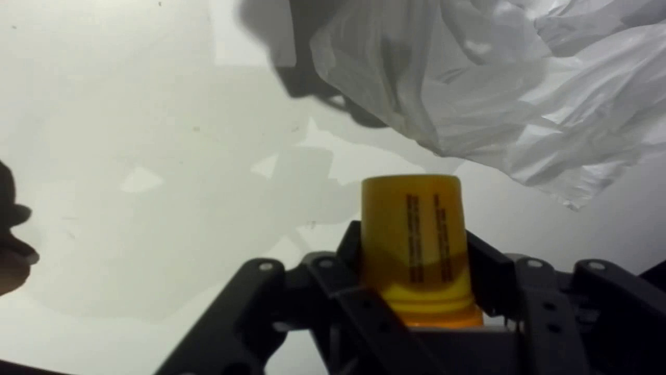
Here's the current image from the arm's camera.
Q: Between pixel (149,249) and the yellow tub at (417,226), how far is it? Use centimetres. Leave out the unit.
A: 24.9
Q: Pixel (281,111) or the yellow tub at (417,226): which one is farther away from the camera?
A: pixel (281,111)
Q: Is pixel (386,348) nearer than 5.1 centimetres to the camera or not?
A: no
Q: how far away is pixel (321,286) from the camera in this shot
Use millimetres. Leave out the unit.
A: 110
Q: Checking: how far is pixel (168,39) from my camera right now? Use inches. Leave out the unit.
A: 7.9
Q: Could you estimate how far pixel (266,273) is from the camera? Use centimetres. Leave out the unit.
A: 11.7
